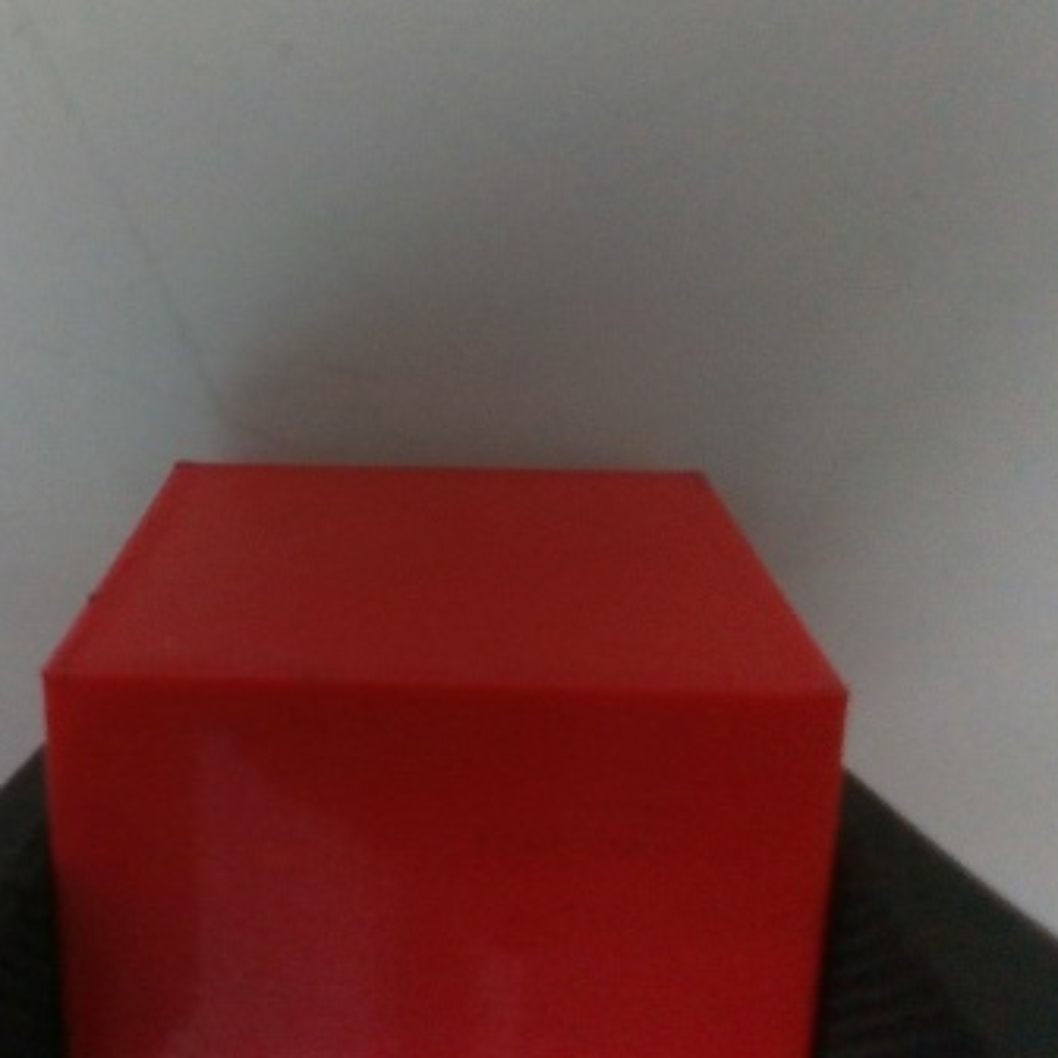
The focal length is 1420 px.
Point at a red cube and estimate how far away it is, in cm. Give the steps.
Location: (436, 760)
Edge pixels: (48, 762), (839, 762)
Size in the image = 839 - 48 = 791 px
Real size: about 5.2 cm
Depth = focal length * real size / size in the image = 1420 * 5.2 / 791 = 9.3 cm
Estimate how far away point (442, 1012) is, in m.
0.099
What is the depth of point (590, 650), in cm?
9.7
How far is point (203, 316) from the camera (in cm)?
13.8
